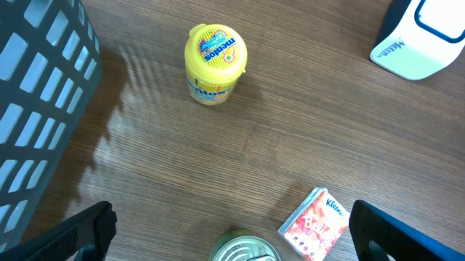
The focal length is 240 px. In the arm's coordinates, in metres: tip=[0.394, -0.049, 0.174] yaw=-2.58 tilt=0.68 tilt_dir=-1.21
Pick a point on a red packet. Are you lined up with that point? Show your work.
Red packet: pixel (312, 229)
Where the gripper would land if lowered straight down: (206, 191)
Offset right in the picture ≈ 0.115 m
Offset up in the picture ≈ -0.039 m
Picture right, in the arm's axes = (cos(yaw), sin(yaw)) = (cos(-2.58), sin(-2.58)) = (-0.846, -0.533)
Picture up, in the arm's axes = (-sin(yaw), cos(yaw)) = (0.533, -0.846)
Move = offset right × picture right + offset up × picture up = 0.115 × (-0.846, -0.533) + (-0.039) × (0.533, -0.846) = (-0.118, -0.028) m
Target = tip + move = (0.394, -0.049) + (-0.118, -0.028) = (0.276, -0.077) m
Distance to move = √((-0.118)² + (-0.028)²) = 0.121 m
Lined up (within 0.02 m)? 0.121 ≥ 0.02, so no
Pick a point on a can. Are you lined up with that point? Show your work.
Can: pixel (215, 51)
Where the gripper would land if lowered straight down: (206, 191)
Offset right in the picture ≈ -0.001 m
Offset up in the picture ≈ 0.124 m
Picture right, in the arm's axes = (cos(yaw), sin(yaw)) = (cos(-2.58), sin(-2.58)) = (-0.846, -0.533)
Picture up, in the arm's axes = (-sin(yaw), cos(yaw)) = (0.533, -0.846)
Move = offset right × picture right + offset up × picture up = -0.001 × (-0.846, -0.533) + 0.124 × (0.533, -0.846) = (0.067, -0.104) m
Target = tip + move = (0.394, -0.049) + (0.067, -0.104) = (0.461, -0.153) m
Distance to move = √(0.067² + (-0.104)²) = 0.124 m
Lined up (within 0.02 m)? 0.124 ≥ 0.02, so no
